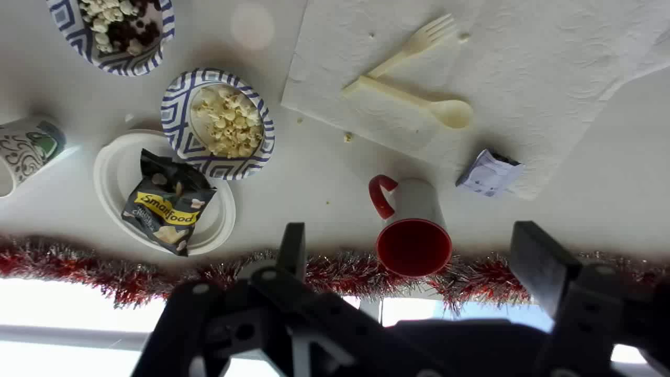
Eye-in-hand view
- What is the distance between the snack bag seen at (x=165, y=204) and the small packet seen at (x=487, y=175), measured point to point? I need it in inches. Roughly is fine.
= 18
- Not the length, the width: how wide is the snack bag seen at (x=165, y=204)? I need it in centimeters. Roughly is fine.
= 10
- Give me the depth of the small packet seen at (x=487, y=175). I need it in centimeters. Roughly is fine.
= 49
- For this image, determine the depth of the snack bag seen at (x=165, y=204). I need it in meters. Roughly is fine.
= 0.56
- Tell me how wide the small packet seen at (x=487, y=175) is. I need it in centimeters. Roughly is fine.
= 6
